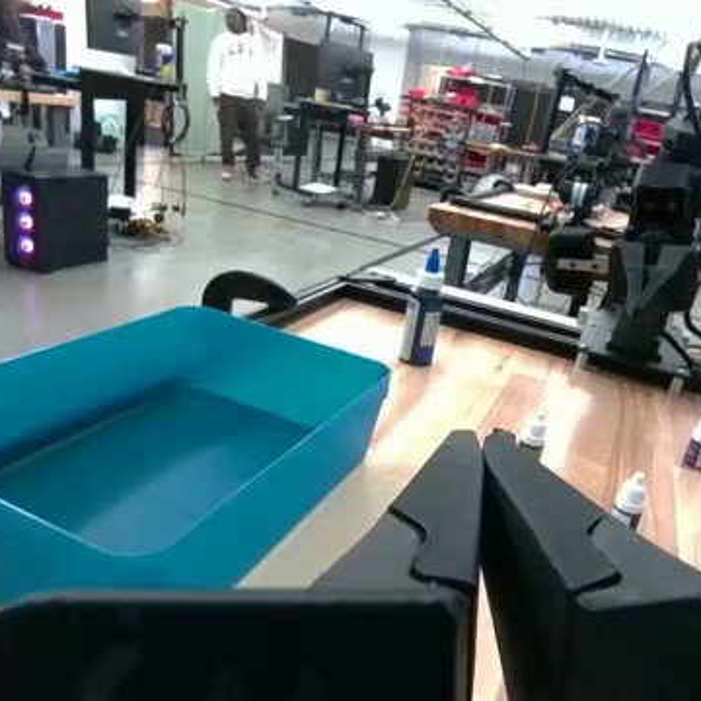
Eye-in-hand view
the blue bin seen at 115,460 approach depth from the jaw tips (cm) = 26.4
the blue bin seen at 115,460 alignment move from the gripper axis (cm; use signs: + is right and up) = (-21.6, -14.8)
